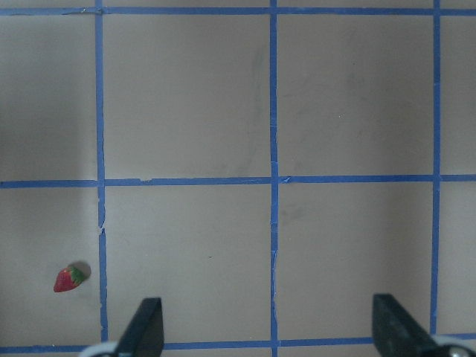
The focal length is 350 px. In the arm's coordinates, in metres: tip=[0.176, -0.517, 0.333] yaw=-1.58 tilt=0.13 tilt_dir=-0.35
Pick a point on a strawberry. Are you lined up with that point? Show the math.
Strawberry: at (70, 277)
Where the gripper would land: (240, 225)
Offset right in the picture ≈ -0.233 m
Offset up in the picture ≈ -0.062 m
Picture right, in the arm's axes = (cos(yaw), sin(yaw)) = (cos(-1.58), sin(-1.58)) = (-0.009, -1.000)
Picture up, in the arm's axes = (-sin(yaw), cos(yaw)) = (1.000, -0.009)
Move = offset right × picture right + offset up × picture up = -0.233 × (-0.009, -1.000) + (-0.062) × (1.000, -0.009) = (-0.060, 0.234) m
Target = tip + move = (0.176, -0.517) + (-0.060, 0.234) = (0.116, -0.283) m
Distance to move = √((-0.060)² + 0.234²) = 0.242 m
Lined up (within 0.02 m)? 0.242 ≥ 0.02, so no
